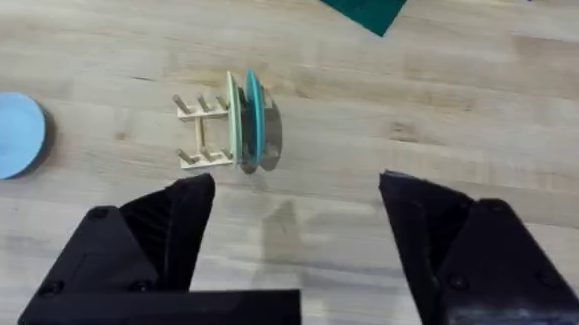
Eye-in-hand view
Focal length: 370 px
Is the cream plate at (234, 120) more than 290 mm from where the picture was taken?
yes
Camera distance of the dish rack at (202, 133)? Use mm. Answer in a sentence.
Along the camera's viewing axis, the dish rack at (202, 133) is 491 mm out.
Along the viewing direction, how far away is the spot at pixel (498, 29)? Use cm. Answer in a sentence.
From where the picture was taken, the spot at pixel (498, 29) is about 53.4 cm away.
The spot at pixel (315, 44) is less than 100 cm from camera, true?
yes
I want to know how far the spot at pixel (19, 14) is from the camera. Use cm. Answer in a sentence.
The camera sees the spot at pixel (19, 14) at a depth of 52.4 cm.
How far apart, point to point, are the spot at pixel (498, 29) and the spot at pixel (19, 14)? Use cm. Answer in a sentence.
The spot at pixel (498, 29) and the spot at pixel (19, 14) sit about 69.7 cm from each other.
